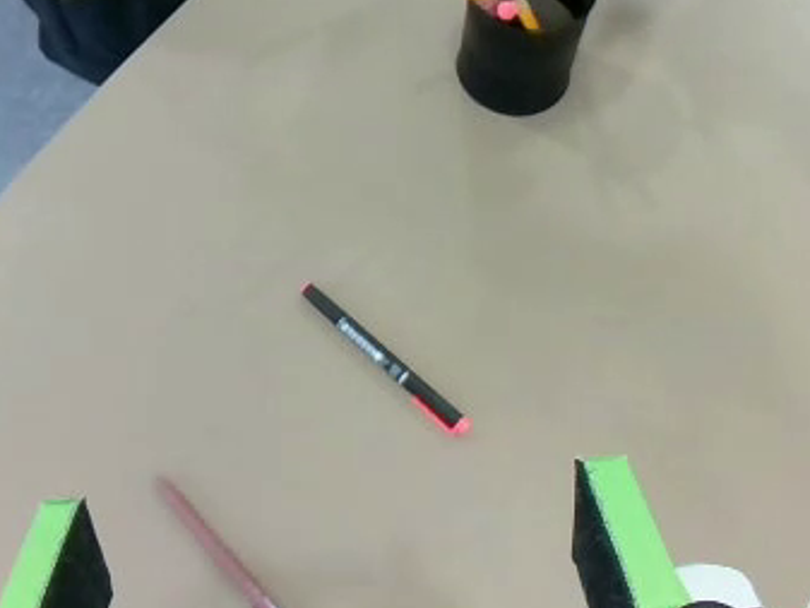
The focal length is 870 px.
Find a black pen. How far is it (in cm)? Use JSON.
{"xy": [424, 395], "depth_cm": 52.0}
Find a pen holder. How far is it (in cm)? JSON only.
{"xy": [515, 70], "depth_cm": 55.0}
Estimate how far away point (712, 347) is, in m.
0.526
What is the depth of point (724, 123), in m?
0.585
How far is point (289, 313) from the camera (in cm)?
55.3
